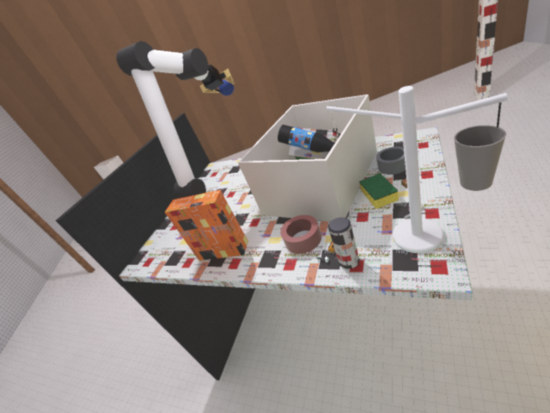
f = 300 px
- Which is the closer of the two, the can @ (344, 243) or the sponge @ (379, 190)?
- The can.
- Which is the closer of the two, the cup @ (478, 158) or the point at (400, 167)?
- The cup @ (478, 158).
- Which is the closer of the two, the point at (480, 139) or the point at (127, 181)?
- The point at (480, 139).
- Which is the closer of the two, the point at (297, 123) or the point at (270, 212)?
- The point at (270, 212).
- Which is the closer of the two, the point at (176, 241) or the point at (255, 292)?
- The point at (176, 241).
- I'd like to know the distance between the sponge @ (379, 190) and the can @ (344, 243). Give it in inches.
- 11 inches.
